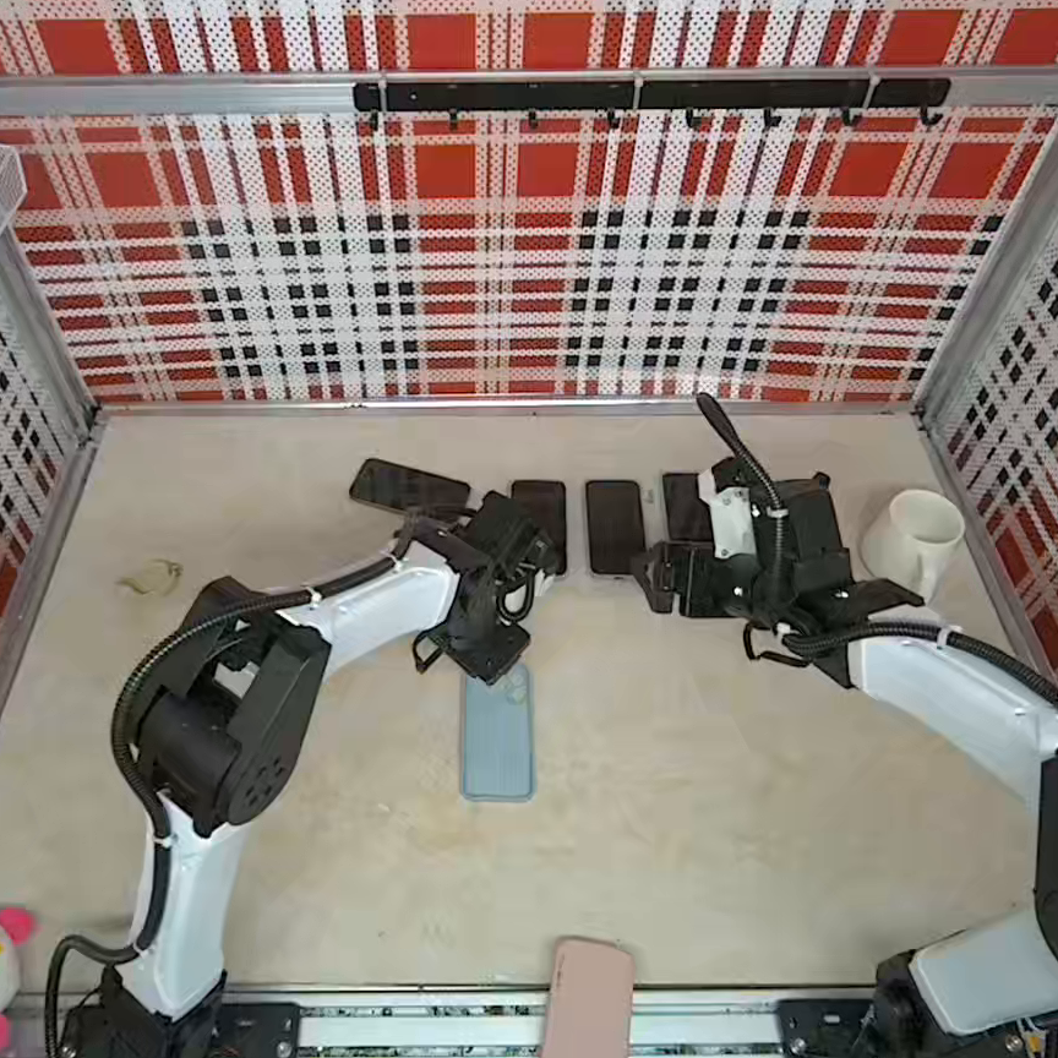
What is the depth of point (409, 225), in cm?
106.8
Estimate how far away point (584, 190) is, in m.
1.035
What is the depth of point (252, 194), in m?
1.026
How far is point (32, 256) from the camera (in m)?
1.078
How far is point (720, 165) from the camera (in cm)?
100.7
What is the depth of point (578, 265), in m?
1.126
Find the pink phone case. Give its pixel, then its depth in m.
(589, 1004), 0.759 m
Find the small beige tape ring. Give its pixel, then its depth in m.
(161, 574), 1.045 m
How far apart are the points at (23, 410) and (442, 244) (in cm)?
57.5
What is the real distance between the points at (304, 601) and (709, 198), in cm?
73.8
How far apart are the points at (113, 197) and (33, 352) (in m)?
0.242
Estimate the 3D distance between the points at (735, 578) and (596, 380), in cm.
54.3
